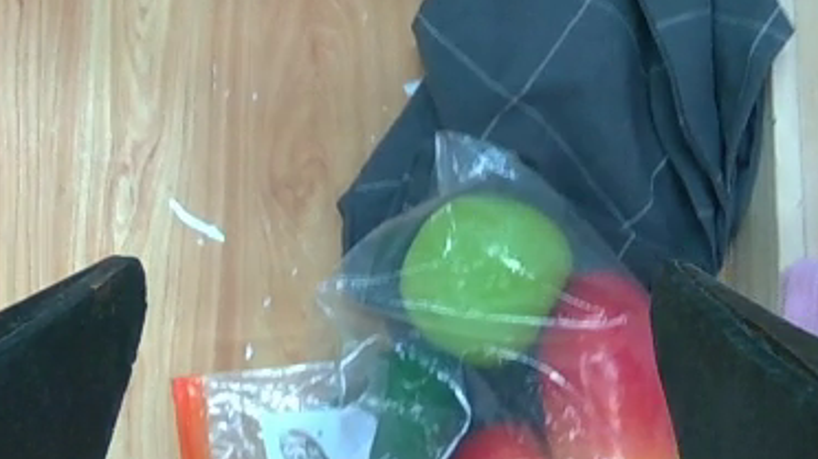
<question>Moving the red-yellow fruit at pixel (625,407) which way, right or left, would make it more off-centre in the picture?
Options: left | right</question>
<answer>right</answer>
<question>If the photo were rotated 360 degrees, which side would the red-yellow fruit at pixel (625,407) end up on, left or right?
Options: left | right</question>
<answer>right</answer>
